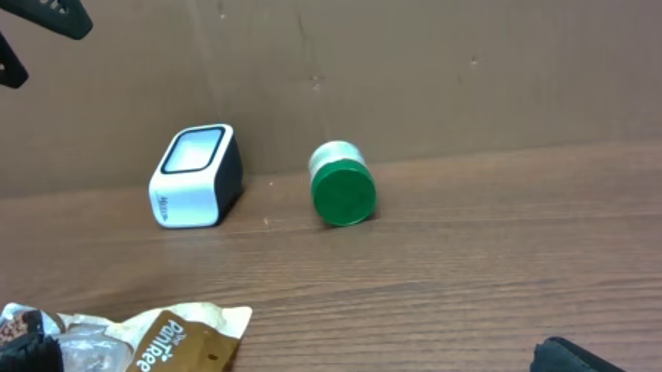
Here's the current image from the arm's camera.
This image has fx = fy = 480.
Find the true width of the green lid.
6.2 centimeters
